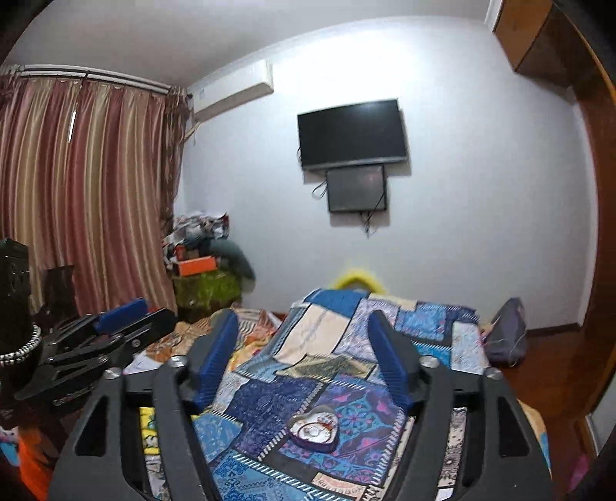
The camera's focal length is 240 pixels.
Point (x=472, y=194) sits 1.21 meters from the camera.
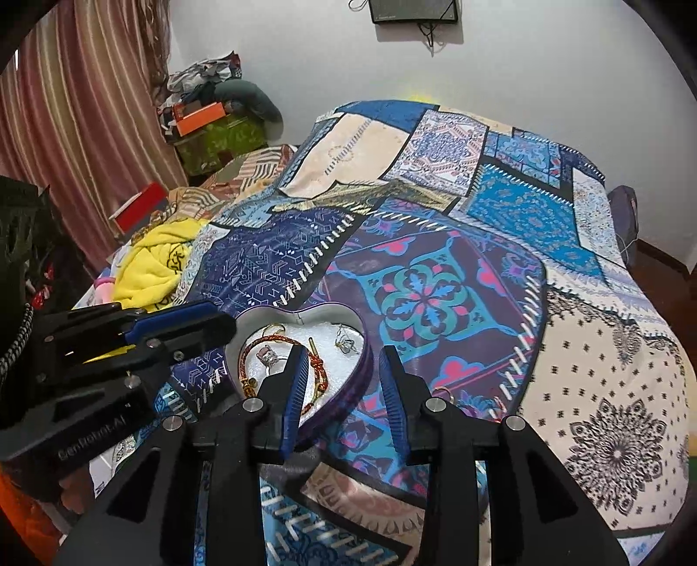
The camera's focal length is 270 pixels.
Point (x=157, y=151) sits 1.29 meters from the camera.
